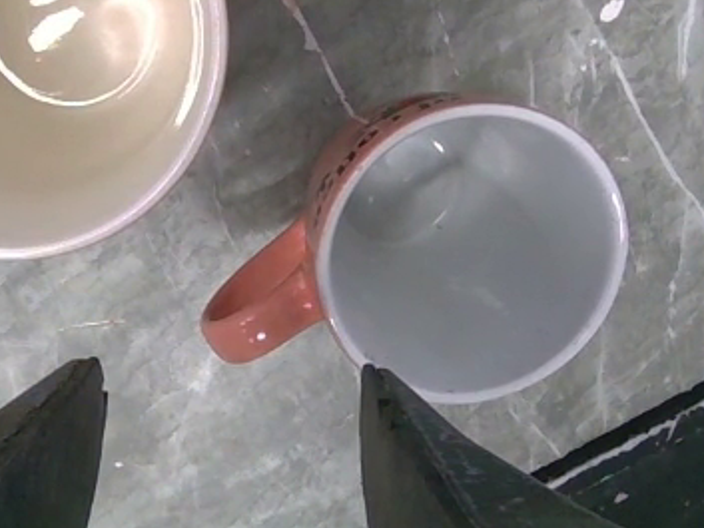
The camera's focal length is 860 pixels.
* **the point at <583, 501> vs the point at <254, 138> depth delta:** 6.0 cm.
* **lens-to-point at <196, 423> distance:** 28.6 cm.
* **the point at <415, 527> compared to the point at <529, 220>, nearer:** The point at <415, 527>.
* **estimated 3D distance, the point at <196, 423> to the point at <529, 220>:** 13.0 cm.
